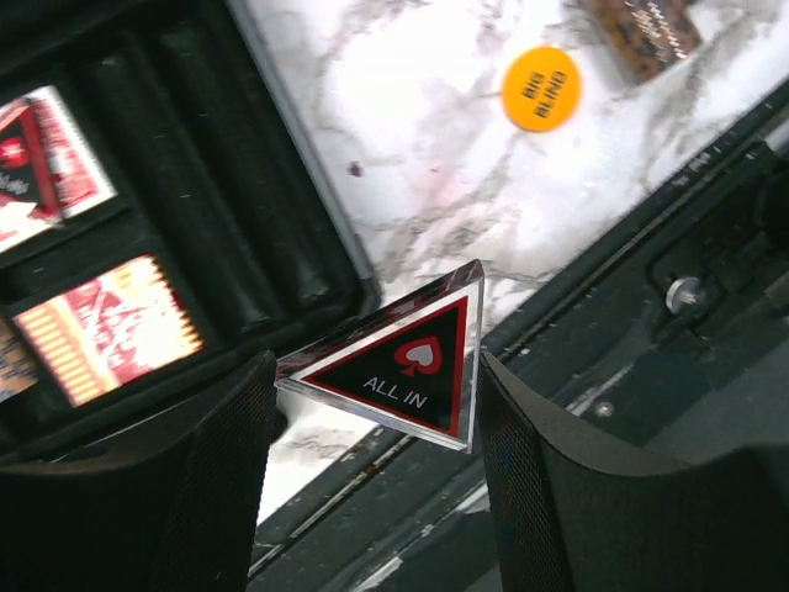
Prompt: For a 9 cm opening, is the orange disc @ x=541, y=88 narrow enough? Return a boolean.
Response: True

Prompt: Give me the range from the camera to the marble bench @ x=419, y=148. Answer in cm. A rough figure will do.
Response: 30 cm.

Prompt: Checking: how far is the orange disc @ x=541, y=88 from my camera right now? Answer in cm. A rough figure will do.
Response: 30 cm.

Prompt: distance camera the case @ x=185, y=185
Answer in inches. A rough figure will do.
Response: 11 in.

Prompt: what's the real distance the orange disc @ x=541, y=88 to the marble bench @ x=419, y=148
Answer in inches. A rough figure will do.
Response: 3 in.

